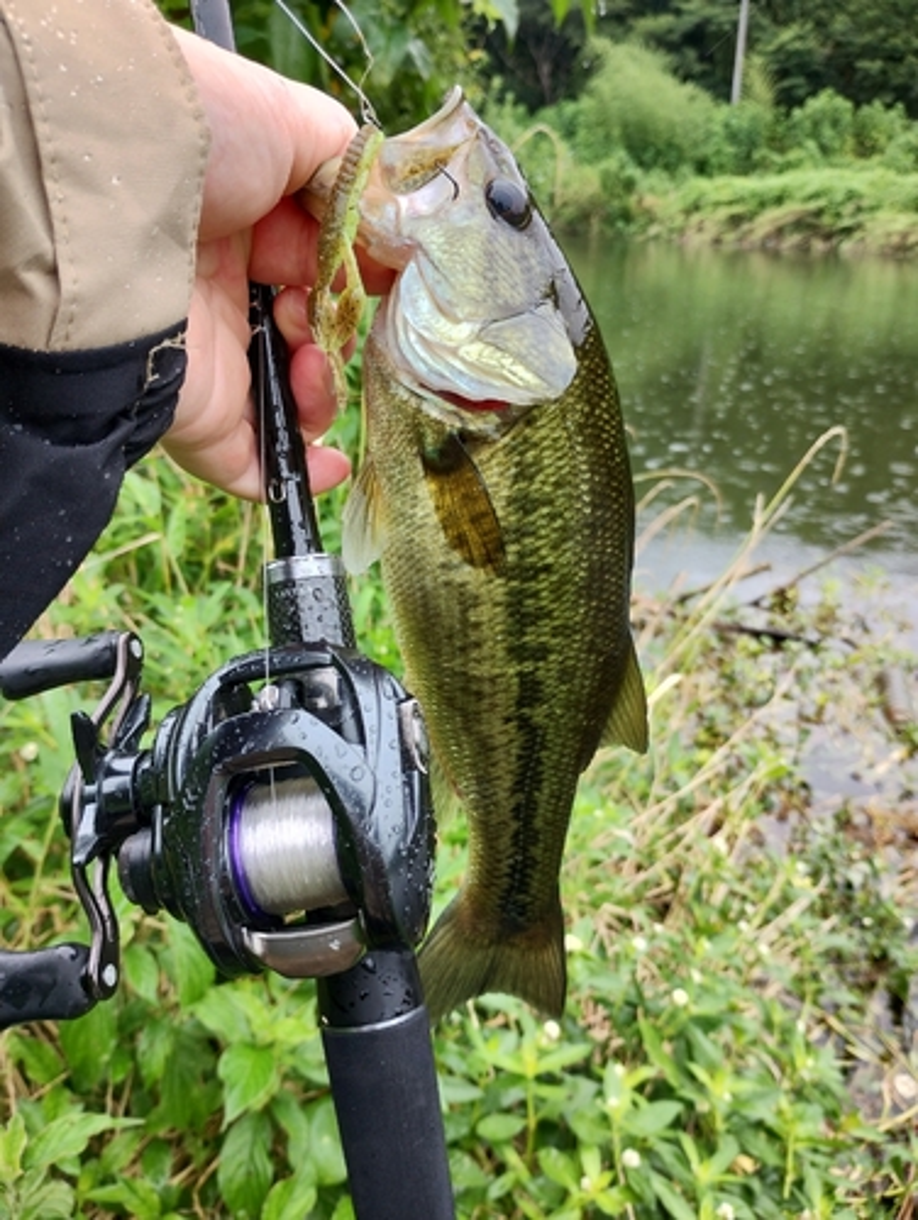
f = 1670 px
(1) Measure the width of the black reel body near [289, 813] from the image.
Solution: about 7.0 centimeters
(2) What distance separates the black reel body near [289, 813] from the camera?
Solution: about 41.0 centimeters
